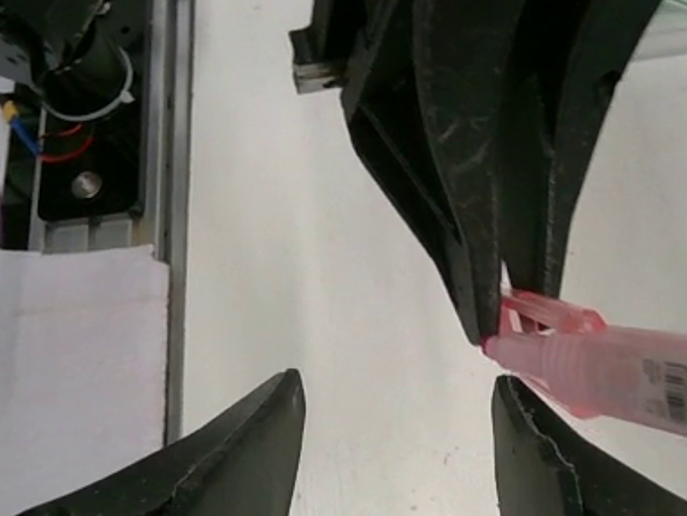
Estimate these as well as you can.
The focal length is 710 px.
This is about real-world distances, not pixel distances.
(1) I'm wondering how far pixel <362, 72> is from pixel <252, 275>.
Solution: approx. 28.5 centimetres
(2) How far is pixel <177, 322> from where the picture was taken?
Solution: approx. 45.7 centimetres
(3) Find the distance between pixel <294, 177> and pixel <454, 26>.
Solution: approx. 35.0 centimetres
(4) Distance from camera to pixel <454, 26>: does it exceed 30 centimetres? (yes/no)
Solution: no
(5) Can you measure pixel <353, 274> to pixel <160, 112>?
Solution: approx. 18.6 centimetres
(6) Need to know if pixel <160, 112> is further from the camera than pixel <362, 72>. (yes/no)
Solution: yes
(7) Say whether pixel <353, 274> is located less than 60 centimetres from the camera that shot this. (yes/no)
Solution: yes
